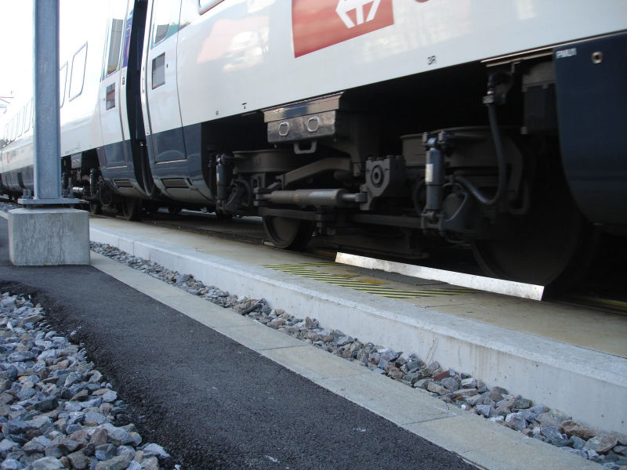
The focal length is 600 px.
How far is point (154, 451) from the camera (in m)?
2.113
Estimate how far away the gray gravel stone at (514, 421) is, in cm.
247.2
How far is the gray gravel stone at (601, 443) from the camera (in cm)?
220.5
